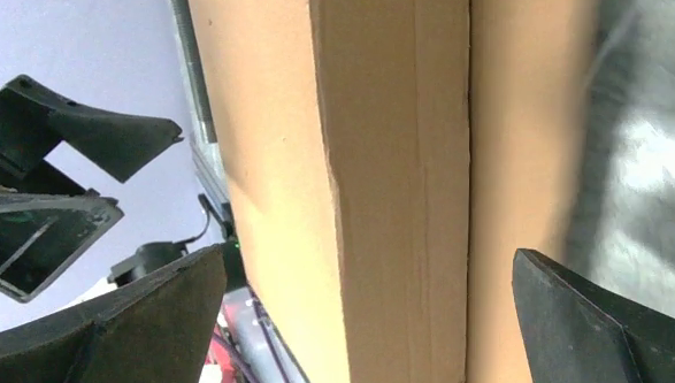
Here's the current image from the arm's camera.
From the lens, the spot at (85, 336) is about 3.4 inches away.
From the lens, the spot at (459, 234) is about 8.1 inches away.
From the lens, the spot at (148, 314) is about 4.1 inches away.
